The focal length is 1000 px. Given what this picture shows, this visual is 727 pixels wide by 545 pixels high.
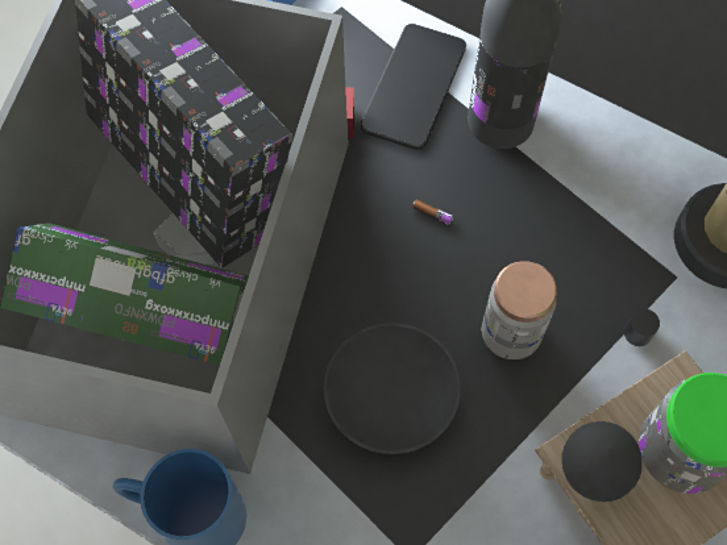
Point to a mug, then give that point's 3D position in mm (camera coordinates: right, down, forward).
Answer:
[190, 503], at (-162, 217, 942)

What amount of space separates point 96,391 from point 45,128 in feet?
0.922

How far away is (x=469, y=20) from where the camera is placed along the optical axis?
150.7 cm

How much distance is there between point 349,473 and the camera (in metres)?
0.956

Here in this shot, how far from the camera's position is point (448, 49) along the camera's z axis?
1.155 m

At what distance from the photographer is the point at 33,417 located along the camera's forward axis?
0.959m

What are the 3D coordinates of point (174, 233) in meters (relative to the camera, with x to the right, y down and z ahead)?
(-0.192, -0.040, 1.023)

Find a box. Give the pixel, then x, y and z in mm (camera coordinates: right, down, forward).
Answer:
(123, 291), at (-205, 16, 859)

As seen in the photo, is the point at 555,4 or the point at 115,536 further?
the point at 115,536

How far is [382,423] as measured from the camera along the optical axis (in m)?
0.972

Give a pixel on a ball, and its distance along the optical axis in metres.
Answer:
(602, 461), 0.817 metres

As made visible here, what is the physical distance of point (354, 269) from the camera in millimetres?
1046

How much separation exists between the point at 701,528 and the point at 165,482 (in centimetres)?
47.3

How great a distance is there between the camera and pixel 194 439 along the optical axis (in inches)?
34.56

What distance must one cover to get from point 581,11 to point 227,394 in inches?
32.90

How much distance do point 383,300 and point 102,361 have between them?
289mm

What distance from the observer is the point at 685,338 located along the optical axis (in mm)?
1009

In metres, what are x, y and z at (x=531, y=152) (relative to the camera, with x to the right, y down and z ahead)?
(0.187, -0.135, 1.105)

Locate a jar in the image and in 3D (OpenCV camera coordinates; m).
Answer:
(701, 432), at (0.271, 0.129, 0.791)
